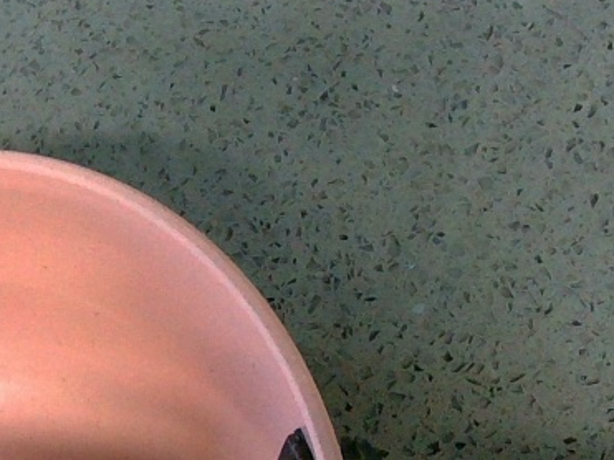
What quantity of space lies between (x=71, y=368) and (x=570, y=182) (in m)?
0.12

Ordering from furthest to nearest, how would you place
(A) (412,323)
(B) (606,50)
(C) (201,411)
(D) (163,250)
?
(B) (606,50) → (A) (412,323) → (C) (201,411) → (D) (163,250)

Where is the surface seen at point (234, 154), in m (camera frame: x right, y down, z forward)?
(-0.019, -0.019, 0.172)

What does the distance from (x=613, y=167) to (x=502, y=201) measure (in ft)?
0.09

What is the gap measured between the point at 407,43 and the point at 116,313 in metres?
0.11

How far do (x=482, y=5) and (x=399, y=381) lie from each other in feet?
0.33

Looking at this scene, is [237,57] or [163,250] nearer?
[163,250]

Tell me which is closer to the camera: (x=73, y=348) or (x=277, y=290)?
(x=73, y=348)

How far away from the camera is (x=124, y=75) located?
18.5 centimetres

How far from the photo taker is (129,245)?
0.10 meters

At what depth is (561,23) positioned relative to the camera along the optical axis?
178 mm

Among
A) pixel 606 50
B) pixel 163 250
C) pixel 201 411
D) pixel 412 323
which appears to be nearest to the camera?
pixel 163 250

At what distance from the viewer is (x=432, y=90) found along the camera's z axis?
0.571 feet

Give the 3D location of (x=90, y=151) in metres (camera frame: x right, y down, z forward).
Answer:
(-0.058, -0.021, 0.176)

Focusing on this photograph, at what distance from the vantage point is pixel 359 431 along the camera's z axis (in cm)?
14.2

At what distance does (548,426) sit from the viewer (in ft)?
0.46

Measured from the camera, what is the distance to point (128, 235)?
10.2 cm

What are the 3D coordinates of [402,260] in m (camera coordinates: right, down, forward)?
(0.022, 0.007, 0.157)

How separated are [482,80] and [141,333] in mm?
107

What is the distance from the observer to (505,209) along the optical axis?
0.16 m

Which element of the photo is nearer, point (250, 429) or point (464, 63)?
point (250, 429)

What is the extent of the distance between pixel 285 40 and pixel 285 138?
30 millimetres

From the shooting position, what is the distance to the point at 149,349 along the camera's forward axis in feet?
0.41
